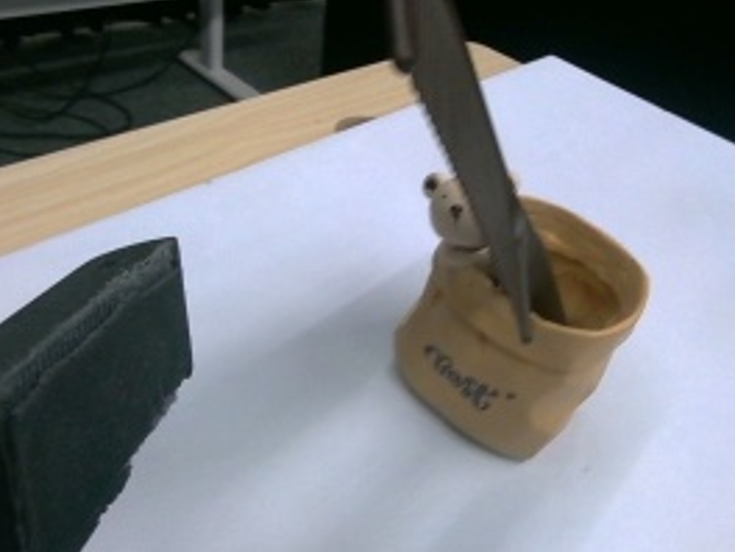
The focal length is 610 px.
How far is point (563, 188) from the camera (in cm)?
41.3
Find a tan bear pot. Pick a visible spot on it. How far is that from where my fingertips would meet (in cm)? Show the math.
Where the fingertips would meet: pixel (480, 260), depth ≈ 11.4 cm
Tan bear pot: pixel (505, 386), depth ≈ 21.6 cm
Ahead = object depth - fingertip depth = 21.6 - 11.4 = 10.2 cm
Right of the fingertips ≈ 1.8 cm
Down from the fingertips ≈ 5.2 cm
Total distance = sqrt(ahead^2 + right^2 + down^2) = sqrt(10.2^2 + 1.8^2 + 5.2^2) = 11.6 cm
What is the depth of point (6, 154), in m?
1.360
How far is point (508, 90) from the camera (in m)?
0.518
